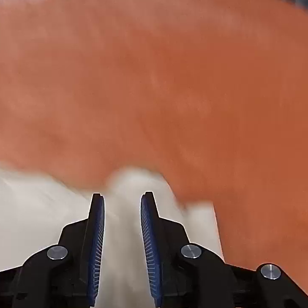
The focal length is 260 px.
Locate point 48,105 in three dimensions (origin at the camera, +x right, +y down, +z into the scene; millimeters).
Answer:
(-134, -62, 314)

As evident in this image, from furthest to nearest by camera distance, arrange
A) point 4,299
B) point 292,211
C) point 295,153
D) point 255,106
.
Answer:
point 255,106 > point 295,153 > point 292,211 > point 4,299

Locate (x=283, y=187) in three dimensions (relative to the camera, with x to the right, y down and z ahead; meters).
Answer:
(0.127, 0.034, 0.233)

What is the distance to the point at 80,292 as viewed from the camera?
65mm

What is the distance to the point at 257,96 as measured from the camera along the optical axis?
343mm

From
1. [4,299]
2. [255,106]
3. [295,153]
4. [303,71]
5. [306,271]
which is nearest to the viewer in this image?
[4,299]

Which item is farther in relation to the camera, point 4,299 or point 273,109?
point 273,109

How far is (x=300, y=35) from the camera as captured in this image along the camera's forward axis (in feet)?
1.920

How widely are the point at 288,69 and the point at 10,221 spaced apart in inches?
18.99

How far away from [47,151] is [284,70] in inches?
16.15

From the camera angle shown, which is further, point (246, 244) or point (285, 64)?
point (285, 64)

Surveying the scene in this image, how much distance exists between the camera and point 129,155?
254mm

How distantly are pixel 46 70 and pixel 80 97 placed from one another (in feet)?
0.359

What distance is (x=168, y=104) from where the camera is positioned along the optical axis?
1.043ft

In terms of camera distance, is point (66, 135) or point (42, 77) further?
point (42, 77)

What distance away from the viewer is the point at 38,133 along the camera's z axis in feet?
0.905

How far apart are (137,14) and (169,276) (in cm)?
64.1

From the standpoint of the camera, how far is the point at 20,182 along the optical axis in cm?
21.8

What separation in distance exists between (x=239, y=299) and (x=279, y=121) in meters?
0.285

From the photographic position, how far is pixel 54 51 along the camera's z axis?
1.403 feet

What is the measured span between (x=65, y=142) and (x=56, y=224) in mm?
103

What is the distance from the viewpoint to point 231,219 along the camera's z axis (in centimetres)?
20.8

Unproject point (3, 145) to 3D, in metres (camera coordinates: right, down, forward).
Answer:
(-0.169, -0.008, 0.260)
